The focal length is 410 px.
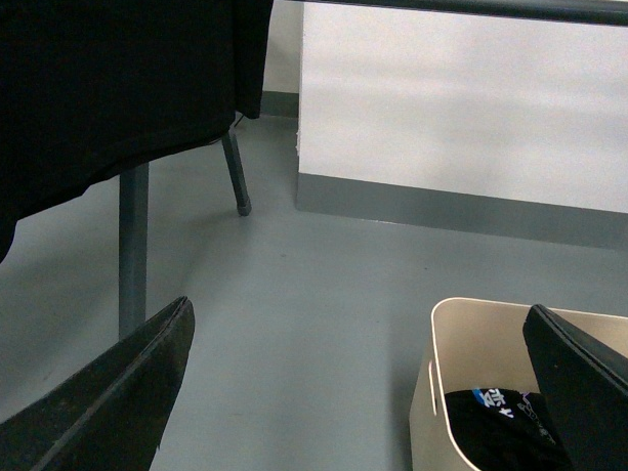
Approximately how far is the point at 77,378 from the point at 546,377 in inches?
3.76

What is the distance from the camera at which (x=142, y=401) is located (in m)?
0.077

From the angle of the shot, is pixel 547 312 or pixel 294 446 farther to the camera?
pixel 294 446

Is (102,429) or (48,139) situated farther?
(48,139)

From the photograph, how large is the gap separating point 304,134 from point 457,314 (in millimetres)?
700

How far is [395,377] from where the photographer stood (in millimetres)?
733

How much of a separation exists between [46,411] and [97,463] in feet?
0.038

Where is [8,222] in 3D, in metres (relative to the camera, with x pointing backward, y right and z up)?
(-0.316, -0.237, 0.010)

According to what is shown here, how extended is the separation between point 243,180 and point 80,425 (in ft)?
3.487

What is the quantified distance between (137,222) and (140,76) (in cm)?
22.4

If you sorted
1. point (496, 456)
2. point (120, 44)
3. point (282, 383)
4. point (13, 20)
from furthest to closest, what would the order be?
1. point (282, 383)
2. point (496, 456)
3. point (120, 44)
4. point (13, 20)

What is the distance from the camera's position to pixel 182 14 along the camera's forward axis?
0.394 metres

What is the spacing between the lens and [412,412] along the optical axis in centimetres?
62.9

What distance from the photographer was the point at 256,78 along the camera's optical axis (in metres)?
0.501

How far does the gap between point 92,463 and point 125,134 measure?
39.1 cm

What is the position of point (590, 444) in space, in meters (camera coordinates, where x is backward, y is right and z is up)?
(-0.078, 0.054, -0.041)

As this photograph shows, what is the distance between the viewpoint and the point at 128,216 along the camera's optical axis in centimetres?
54.2

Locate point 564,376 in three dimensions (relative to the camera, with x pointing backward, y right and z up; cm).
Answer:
(-8.5, 5.3, -3.0)

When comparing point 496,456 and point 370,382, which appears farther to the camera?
point 370,382

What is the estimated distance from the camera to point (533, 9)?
0.463m

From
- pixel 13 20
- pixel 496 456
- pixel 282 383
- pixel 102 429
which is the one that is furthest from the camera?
pixel 282 383

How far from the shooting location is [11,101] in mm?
299

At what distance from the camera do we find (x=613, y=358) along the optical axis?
78 mm
